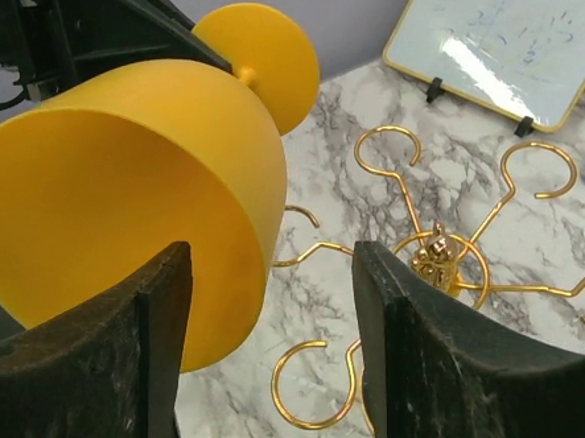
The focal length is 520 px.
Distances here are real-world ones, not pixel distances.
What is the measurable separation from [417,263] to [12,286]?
9.61 inches

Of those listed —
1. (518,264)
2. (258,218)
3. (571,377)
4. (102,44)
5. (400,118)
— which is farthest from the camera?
(400,118)

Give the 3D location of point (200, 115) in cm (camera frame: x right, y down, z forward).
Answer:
(-2.4, -2.7, 13.5)

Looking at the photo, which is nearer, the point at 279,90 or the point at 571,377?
the point at 571,377

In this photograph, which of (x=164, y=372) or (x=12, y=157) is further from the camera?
(x=12, y=157)

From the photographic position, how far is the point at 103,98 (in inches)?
4.93

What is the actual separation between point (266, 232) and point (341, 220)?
0.586 metres

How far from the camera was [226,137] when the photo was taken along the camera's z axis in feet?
0.449

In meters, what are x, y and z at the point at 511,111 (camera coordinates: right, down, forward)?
(0.311, -0.153, 0.724)

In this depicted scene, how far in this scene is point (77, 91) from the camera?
13.4 centimetres

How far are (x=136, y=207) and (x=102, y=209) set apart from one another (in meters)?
0.011

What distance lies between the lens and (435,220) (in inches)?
27.17

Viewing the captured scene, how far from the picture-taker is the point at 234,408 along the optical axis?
0.613 meters

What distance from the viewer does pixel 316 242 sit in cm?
70.8

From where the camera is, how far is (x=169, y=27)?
25.3cm

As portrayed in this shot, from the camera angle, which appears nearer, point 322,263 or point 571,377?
point 571,377

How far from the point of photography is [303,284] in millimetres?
679

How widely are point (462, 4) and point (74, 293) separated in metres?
0.771

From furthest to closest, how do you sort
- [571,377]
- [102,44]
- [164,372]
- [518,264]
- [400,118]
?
[400,118]
[518,264]
[102,44]
[164,372]
[571,377]

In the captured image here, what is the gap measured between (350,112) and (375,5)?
191 millimetres

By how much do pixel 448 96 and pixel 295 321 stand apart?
425mm

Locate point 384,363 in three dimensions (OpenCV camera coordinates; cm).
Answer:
(1.7, 2.7, 9.9)

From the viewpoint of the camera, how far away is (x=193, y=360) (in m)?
0.160
